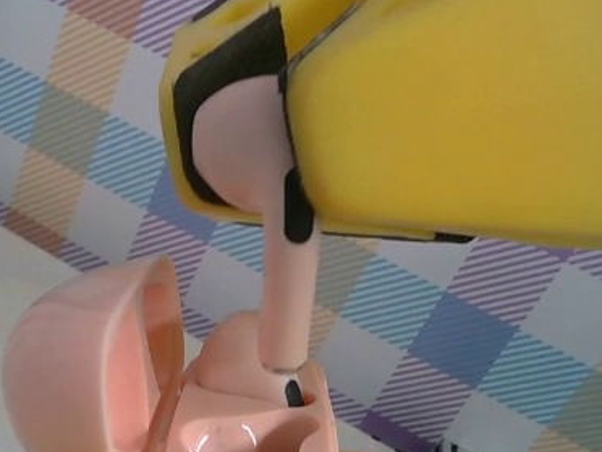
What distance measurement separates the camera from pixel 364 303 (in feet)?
2.412

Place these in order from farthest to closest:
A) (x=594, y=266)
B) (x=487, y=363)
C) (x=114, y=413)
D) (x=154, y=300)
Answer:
(x=487, y=363) → (x=594, y=266) → (x=154, y=300) → (x=114, y=413)

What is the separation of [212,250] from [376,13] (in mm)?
707

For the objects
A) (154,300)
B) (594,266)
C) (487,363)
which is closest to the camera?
(154,300)

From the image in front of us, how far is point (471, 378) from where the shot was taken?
73.2cm

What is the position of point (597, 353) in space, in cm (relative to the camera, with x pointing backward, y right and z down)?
(-69.7, 31.4, 13.7)

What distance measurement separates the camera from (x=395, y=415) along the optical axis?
0.762m

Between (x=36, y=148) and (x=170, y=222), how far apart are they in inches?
7.77

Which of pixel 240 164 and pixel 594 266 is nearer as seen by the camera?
pixel 240 164

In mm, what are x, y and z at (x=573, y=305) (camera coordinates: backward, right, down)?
(-689, 285, 84)

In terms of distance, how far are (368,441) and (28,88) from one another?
1.880ft

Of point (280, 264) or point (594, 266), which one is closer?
point (280, 264)

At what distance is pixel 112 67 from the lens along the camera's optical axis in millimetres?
726

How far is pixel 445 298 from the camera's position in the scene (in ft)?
2.346

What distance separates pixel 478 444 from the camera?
0.751m

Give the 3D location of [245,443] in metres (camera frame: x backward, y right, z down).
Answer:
(-0.073, -0.007, 0.025)

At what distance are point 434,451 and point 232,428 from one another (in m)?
0.746

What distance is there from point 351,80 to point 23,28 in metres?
0.786

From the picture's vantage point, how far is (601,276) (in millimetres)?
677

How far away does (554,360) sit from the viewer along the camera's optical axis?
708mm

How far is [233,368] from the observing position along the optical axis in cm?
8.0

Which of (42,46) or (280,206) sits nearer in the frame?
(280,206)
